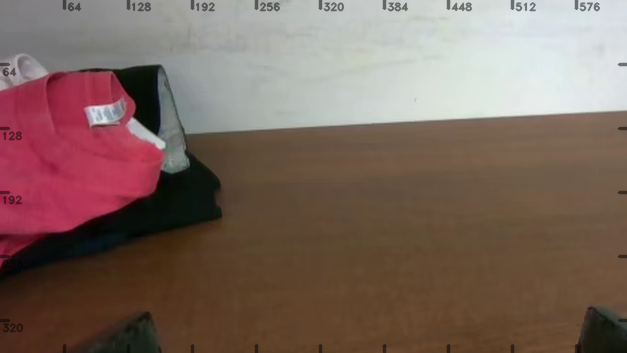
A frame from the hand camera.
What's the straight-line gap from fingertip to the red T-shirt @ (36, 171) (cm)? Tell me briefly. Distance from the fingertips to the red T-shirt @ (36, 171): 36.4 centimeters.
